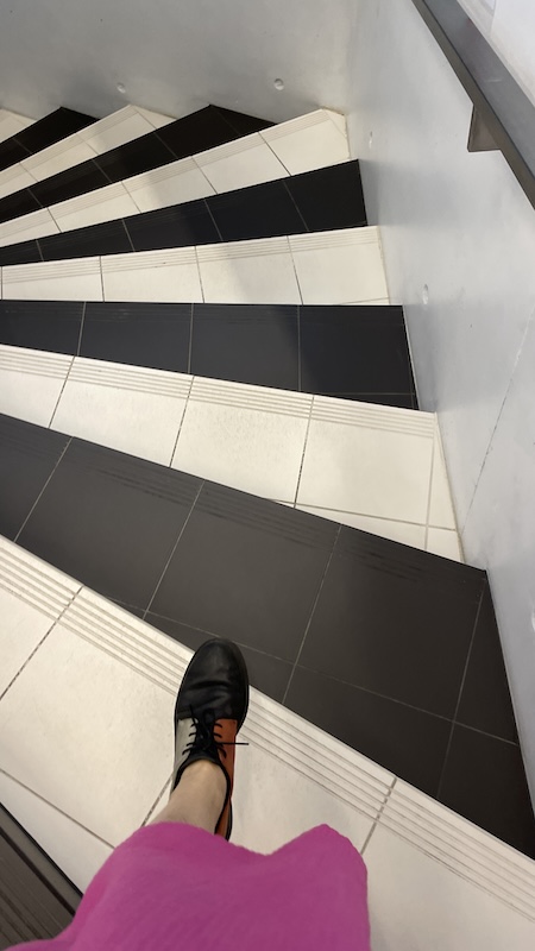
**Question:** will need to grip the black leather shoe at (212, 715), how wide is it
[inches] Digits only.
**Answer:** 3.5

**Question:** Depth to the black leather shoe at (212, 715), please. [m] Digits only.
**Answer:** 0.771

